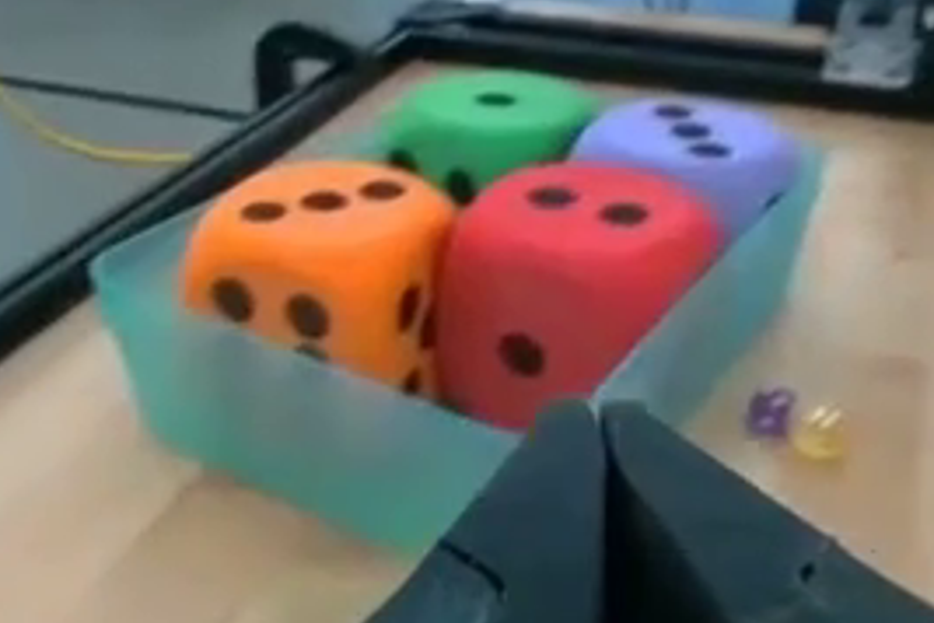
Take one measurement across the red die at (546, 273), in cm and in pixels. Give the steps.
True size: about 7.0 cm
Opposite edges: (474, 206), (627, 349)
Size in pixels = sqrt((627 - 474)^2 + (349 - 206)^2) = 209 px
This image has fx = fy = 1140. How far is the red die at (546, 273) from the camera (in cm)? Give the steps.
Distance = focal length * true size / size in pixels = 1140 * 7.0 / 209 = 38.2 cm
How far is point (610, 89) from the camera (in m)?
0.746
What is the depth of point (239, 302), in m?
0.374
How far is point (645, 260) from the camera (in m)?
0.360
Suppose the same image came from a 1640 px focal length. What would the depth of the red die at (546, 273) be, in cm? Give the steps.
Distance = focal length * true size / size in pixels = 1640 * 7.0 / 209 = 54.9 cm
